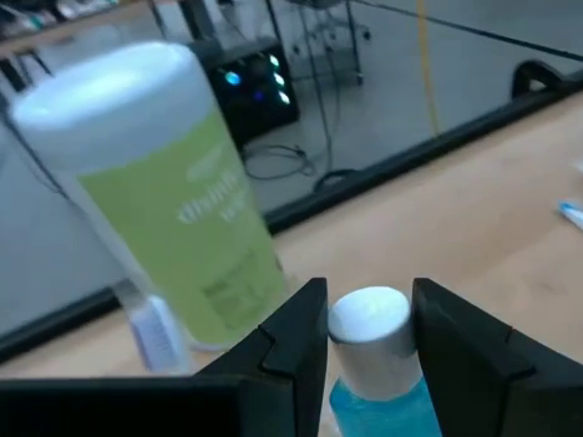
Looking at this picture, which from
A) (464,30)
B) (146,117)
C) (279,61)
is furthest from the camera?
(464,30)

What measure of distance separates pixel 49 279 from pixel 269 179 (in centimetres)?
112.7

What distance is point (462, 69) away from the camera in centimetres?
254.0

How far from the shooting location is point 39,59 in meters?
2.922

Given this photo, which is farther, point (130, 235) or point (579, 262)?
point (579, 262)

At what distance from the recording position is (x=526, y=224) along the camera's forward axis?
0.346 metres

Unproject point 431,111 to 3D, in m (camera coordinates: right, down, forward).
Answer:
(0.799, -0.609, 2.229)

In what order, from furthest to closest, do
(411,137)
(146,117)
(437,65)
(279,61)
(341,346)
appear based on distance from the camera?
(437,65) > (279,61) > (411,137) > (146,117) > (341,346)

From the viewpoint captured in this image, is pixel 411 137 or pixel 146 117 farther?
pixel 411 137

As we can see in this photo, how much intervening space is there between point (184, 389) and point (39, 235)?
2642 mm

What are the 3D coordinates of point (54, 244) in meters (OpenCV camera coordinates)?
(-1.216, 0.136, 2.203)

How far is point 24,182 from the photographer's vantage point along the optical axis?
2.898 meters

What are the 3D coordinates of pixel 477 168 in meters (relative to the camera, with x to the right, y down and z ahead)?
(0.204, -0.054, 0.422)

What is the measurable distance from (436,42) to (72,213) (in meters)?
2.730

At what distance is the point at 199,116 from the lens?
0.238m

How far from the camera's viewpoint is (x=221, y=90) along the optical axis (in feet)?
7.772

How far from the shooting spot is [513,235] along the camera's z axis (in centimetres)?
34.0

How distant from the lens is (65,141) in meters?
0.213

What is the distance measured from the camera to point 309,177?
205.3 centimetres

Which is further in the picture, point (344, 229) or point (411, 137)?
point (411, 137)

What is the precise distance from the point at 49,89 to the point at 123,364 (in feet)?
0.740

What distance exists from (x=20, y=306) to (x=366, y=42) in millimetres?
2972

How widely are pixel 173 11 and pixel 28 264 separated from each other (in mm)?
1792
